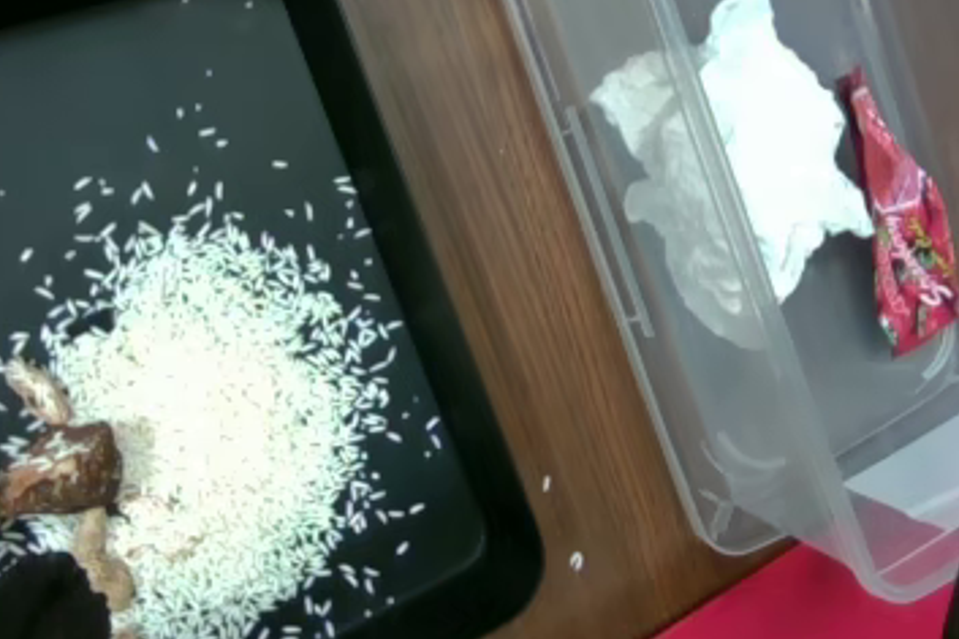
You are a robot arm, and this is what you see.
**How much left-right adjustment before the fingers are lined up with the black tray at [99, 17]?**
Left: 6.0 in.

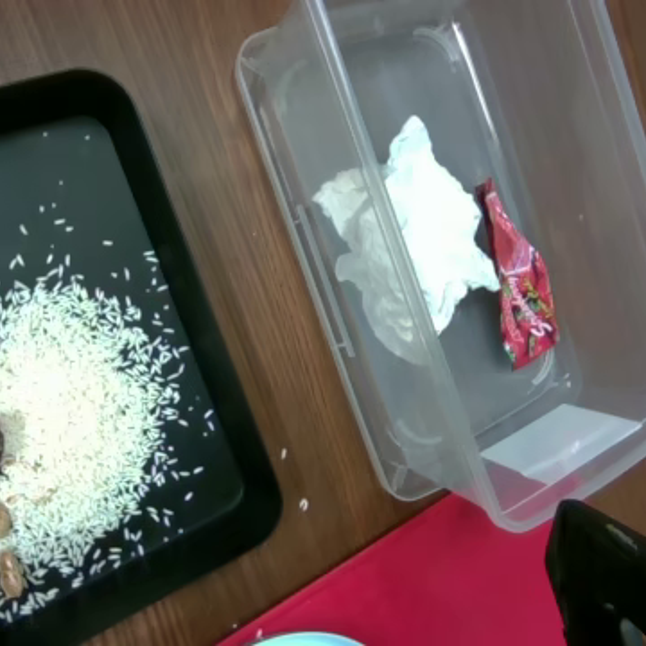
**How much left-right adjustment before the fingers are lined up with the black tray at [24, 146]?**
Left: 5.4 in.

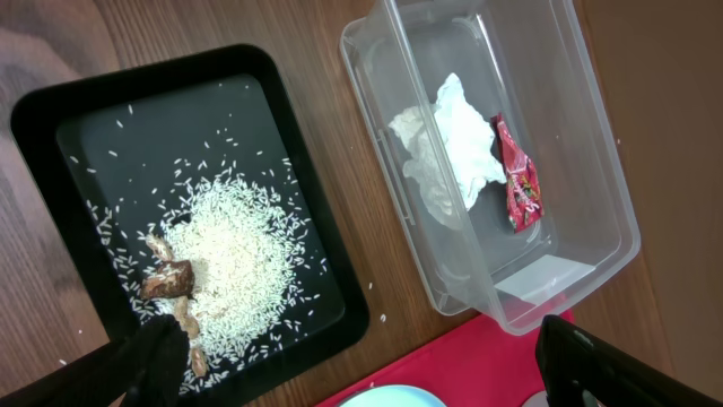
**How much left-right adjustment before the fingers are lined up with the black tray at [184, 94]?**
Left: 6.1 in.

